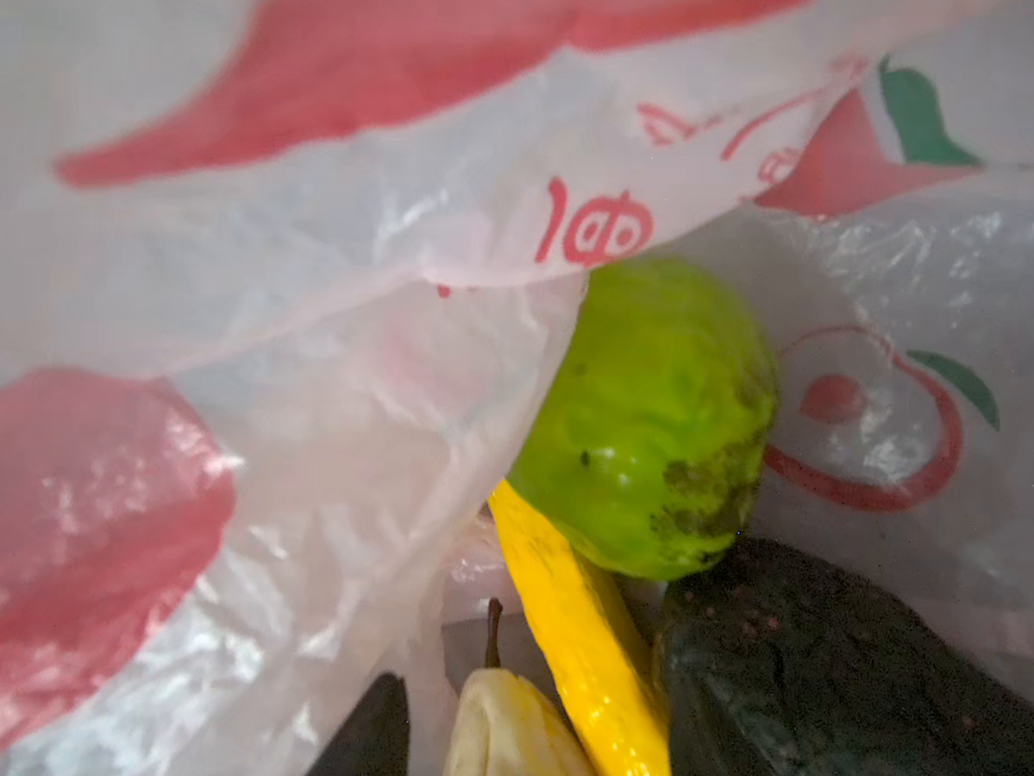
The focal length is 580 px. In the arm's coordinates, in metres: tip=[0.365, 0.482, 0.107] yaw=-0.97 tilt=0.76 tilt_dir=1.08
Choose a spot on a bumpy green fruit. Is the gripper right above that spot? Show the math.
Bumpy green fruit: pixel (636, 468)
Going straight down, the gripper lands at: (655, 619)
Gap right in the image ≈ 0.008 m (measured in the arm's xy plane; from this camera angle, the point appears left of the landing spot)
Gap up in the image ≈ 0.035 m
Image right, in the arm's axes = (cos(yaw), sin(yaw)) = (cos(-0.97), sin(-0.97)) = (0.565, -0.825)
Image up, in the arm's axes = (-sin(yaw), cos(yaw)) = (0.825, 0.565)
Move = gap right × image right + gap up × image up = 0.008 × (0.565, -0.825) + 0.035 × (0.825, 0.565) = (0.033, 0.013) m
New position = tip + move = (0.365, 0.482) + (0.033, 0.013) = (0.398, 0.495) m
Distance to move = √(0.033² + 0.013²) = 0.035 m
Lined up (within 0.02 m)? 0.035 ≥ 0.02, so no
